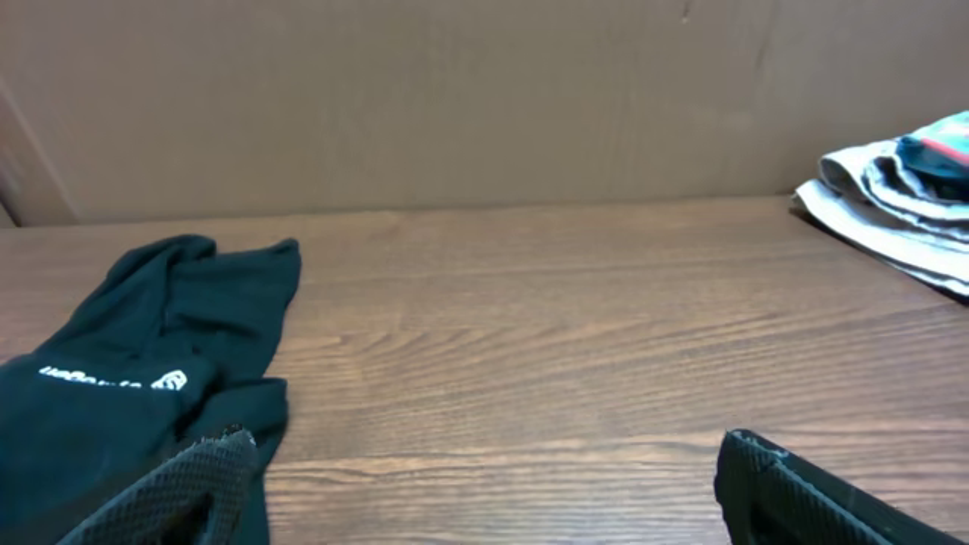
The camera is separated from the small white logo at (173,379) by 293 millimetres.
The camera is separated from the black fabric at (140,380) by 291 millimetres.
Measured left/right from the fingertips, the small white logo at (173,379) sits 187 millimetres to the left.
The lateral correction needed for the black fabric at (140,380) is to the left.
